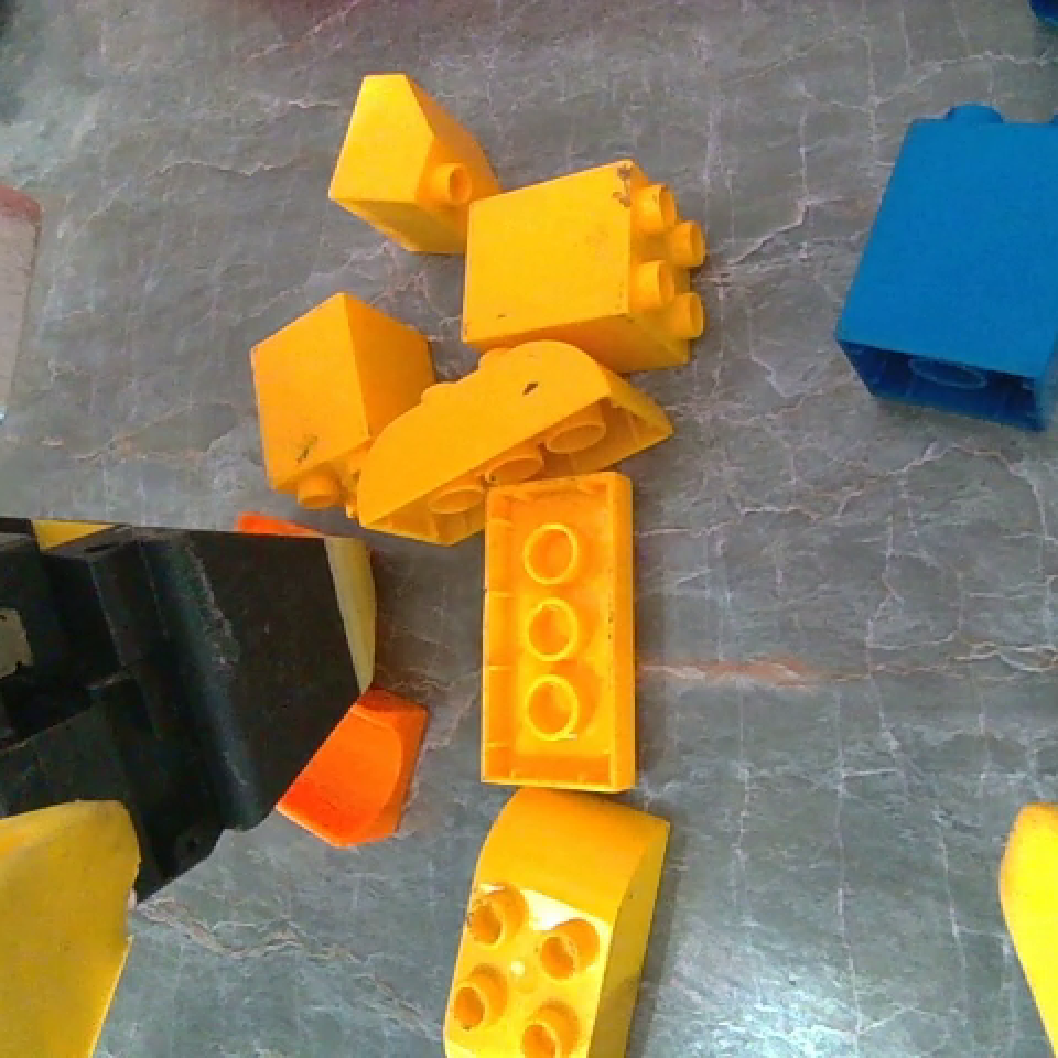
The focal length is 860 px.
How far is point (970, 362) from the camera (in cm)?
12.8
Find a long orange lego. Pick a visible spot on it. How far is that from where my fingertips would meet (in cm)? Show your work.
Where the fingertips would meet: pixel (572, 845), depth ≈ 9.3 cm
Long orange lego: pixel (556, 640), depth ≈ 18.2 cm
Ahead = object depth - fingertip depth = 18.2 - 9.3 = 8.9 cm
Right of the fingertips ≈ -0.3 cm
Down from the fingertips ≈ -1.0 cm
Total distance = sqrt(ahead^2 + right^2 + down^2) = sqrt(8.9^2 + (-0.3)^2 + (-1.0)^2) = 9.0 cm
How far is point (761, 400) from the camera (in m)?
0.178
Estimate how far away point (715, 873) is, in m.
0.167
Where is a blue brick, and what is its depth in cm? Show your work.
Position in the image: (979, 274)
Opposite edges: (931, 407), (1032, 125)
Size in the image = sqrt((1032 - 931)^2 + (407 - 125)^2) = 300 px
Real size ≈ 4.8 cm
Distance from the camera = focal length * real size / size in the image = 860 * 4.8 / 300 = 13.8 cm
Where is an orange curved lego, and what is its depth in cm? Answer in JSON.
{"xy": [538, 413], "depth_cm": 16.7}
